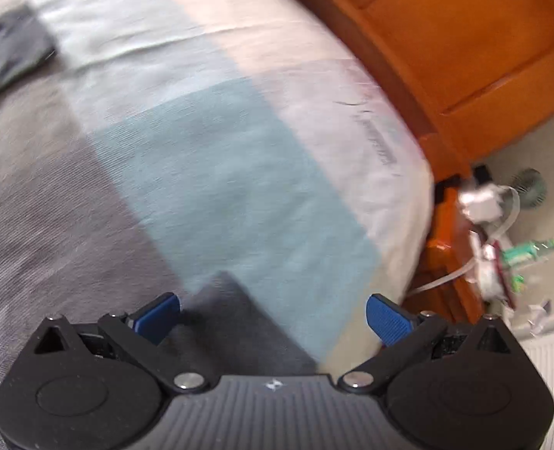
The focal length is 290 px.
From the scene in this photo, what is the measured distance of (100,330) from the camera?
0.078 m

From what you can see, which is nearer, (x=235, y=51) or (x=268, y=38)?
(x=235, y=51)

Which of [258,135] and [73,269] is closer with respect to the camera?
[73,269]

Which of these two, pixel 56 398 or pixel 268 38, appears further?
pixel 268 38

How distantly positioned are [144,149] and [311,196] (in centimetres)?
14.8

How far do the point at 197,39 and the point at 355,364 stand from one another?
34.8 centimetres

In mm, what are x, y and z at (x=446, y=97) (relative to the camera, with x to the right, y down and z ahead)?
(319, -241, 436)

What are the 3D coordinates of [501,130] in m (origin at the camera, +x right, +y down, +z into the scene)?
(0.434, -0.185, 0.410)

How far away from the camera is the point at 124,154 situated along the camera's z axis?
0.167 metres

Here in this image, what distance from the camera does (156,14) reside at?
21.9cm

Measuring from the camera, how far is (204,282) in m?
0.176

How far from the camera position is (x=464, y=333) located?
0.256 feet

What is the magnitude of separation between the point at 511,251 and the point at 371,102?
1.696ft

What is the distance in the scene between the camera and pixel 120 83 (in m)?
0.177

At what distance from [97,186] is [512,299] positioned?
635mm

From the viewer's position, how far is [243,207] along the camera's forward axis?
0.695ft

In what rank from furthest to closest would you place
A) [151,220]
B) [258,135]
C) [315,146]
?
[315,146]
[258,135]
[151,220]

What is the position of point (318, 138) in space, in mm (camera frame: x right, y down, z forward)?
(44, -92, 295)

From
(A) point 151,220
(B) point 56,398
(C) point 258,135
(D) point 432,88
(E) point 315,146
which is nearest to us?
(B) point 56,398

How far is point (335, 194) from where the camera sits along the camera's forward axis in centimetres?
28.1

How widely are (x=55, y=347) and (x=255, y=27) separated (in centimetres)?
38.2

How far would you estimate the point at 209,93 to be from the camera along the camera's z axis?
0.743 feet

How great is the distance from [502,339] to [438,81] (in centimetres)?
52.8
